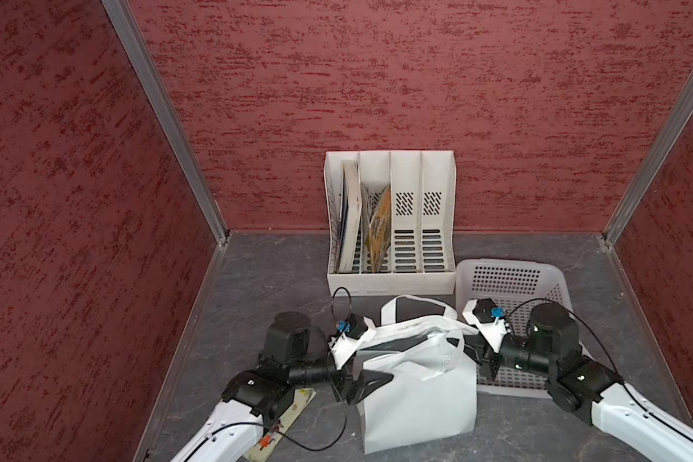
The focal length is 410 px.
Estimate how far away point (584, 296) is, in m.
1.098
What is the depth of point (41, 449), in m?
0.643
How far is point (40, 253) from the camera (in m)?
0.638
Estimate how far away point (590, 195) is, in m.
1.169
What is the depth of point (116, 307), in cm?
80.9
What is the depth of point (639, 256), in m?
1.135
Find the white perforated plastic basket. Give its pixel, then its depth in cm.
(515, 286), 105.8 cm
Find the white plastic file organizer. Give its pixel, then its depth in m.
(390, 214), 1.048 m
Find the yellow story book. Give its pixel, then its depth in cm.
(377, 206), 96.9 cm
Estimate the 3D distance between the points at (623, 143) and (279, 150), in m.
0.879
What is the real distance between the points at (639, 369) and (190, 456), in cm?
94.4
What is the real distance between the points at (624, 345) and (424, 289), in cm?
51.0
